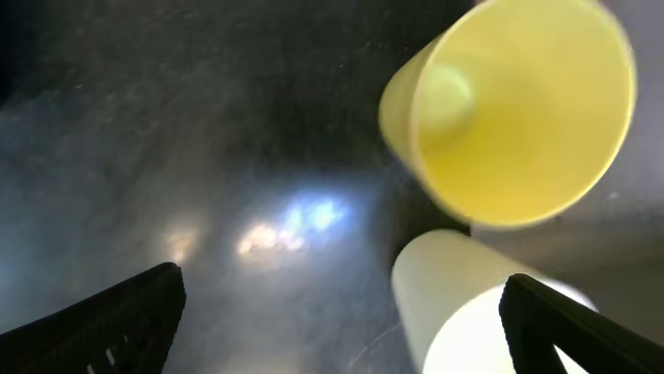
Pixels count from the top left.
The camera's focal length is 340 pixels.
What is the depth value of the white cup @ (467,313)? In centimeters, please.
About 13.0 cm
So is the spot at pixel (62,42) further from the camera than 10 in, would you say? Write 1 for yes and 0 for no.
0
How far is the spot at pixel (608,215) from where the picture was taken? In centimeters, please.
About 22.4 cm
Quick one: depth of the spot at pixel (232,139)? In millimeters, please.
About 180 mm
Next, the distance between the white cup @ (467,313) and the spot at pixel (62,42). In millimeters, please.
About 218 mm
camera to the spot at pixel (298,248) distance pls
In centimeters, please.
About 19.8 cm
